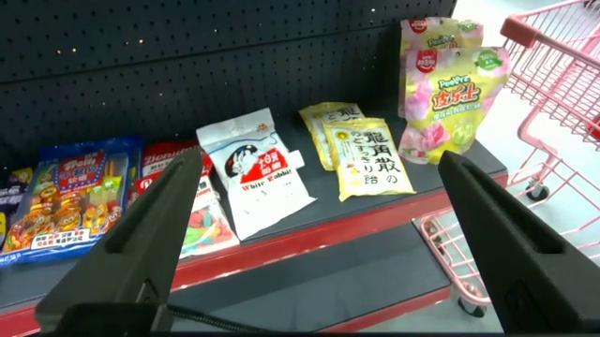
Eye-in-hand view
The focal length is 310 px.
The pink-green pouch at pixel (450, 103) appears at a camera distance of 51 cm.
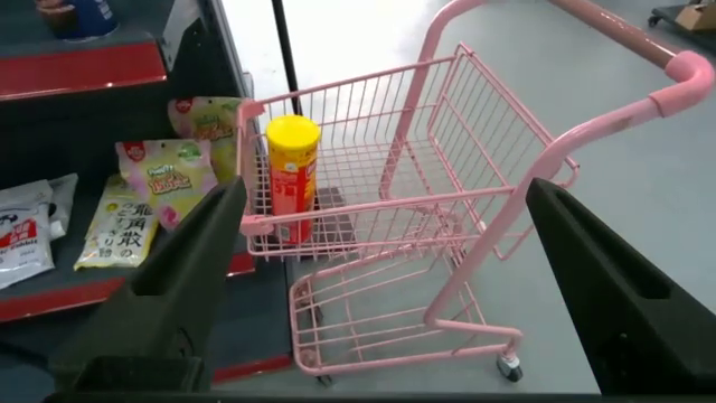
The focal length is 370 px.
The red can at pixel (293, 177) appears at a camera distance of 49 cm.
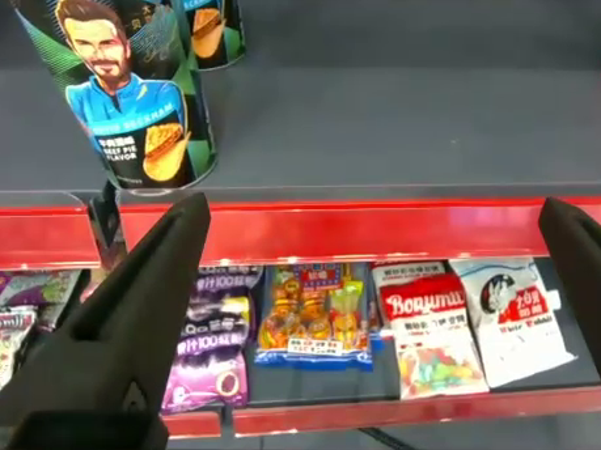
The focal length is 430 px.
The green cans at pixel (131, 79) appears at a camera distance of 21 cm.
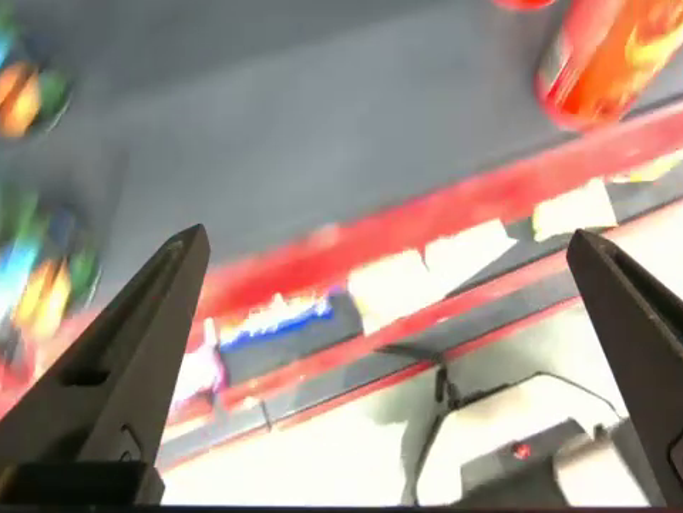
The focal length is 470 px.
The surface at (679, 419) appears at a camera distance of 8 cm.
